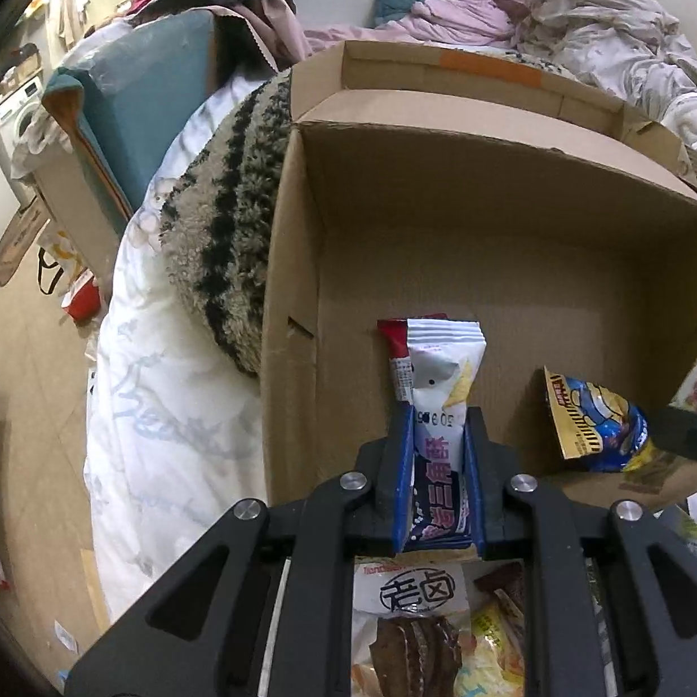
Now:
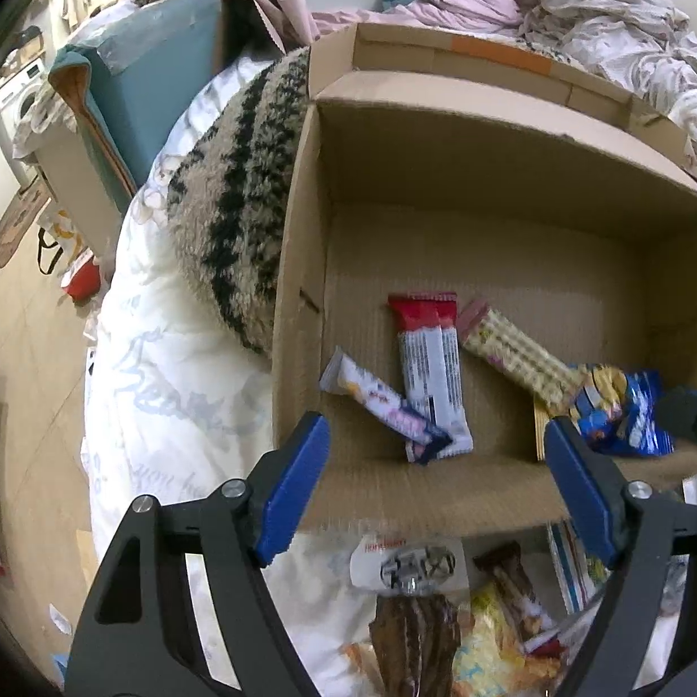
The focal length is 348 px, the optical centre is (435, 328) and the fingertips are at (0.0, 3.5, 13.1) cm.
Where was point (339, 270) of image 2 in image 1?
[332, 294]
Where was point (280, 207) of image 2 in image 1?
[269, 232]
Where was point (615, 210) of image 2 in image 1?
[610, 222]
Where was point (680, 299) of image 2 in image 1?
[680, 308]
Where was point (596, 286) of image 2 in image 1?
[594, 300]
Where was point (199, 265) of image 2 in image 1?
[192, 291]
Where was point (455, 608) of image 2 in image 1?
[455, 629]
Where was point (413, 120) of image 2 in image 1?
[399, 140]
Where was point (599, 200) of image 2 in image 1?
[592, 213]
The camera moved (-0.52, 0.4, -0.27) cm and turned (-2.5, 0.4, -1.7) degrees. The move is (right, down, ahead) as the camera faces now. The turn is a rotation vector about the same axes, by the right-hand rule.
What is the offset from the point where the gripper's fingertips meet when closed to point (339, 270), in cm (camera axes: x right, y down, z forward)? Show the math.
Match in image 1: (332, 294)
Lens distortion: small
Corrected for the turn = (332, 294) rotated by (2.5, -0.4, 1.7) degrees = (330, 275)
Parallax in x = 330 − 339 = -9 px, too small to triangulate
Depth by eye ≈ 21.9 cm
Right of the camera ≈ -6.3 cm
Down from the camera ≈ -3.8 cm
Offset = (right, down, depth) − fingertips = (-6.3, -3.8, 21.9) − (0.0, 3.5, 13.1) = (-6.3, -7.3, 8.8) cm
Would the fingertips close on that exact spot? no
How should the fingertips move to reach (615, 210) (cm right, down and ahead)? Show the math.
Match in image 1: (610, 222)
Lens distortion: too large to triangulate
Depth by eye ≈ 21.6 cm
Right of the camera ≈ 13.0 cm
Down from the camera ≈ -8.5 cm
Offset = (right, down, depth) − fingertips = (13.0, -8.5, 21.6) − (0.0, 3.5, 13.1) = (13.0, -12.0, 8.5) cm
Would the fingertips close on that exact spot? no
